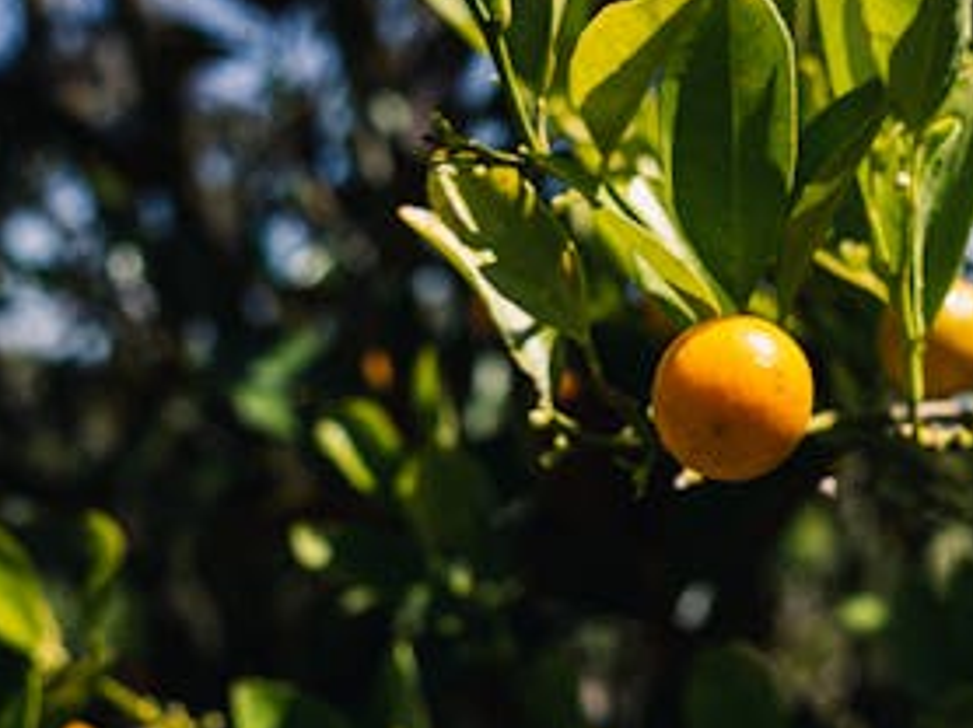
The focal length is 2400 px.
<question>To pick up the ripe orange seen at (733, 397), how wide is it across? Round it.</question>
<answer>3cm</answer>
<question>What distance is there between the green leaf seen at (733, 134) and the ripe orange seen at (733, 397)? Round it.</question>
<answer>5cm</answer>
